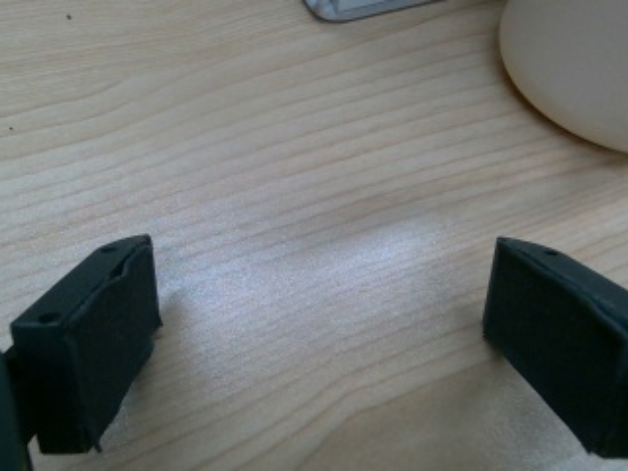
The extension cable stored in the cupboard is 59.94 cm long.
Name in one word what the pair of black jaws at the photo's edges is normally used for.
Gripping
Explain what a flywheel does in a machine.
A flywheel stores rotational energy and helps keep the machine's speed steady.
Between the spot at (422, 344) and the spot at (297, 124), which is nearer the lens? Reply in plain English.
Going with the spot at (422, 344).
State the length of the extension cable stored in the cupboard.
59.94 cm
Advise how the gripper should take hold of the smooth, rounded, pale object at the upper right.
Gently, with a wide, even grip
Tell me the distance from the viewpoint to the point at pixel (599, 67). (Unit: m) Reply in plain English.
The depth is 0.117 m.
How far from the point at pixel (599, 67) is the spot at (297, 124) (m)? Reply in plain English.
Around 0.082 m.
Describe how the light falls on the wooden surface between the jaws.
A soft, pale glare reflects off the wood between the jaws.
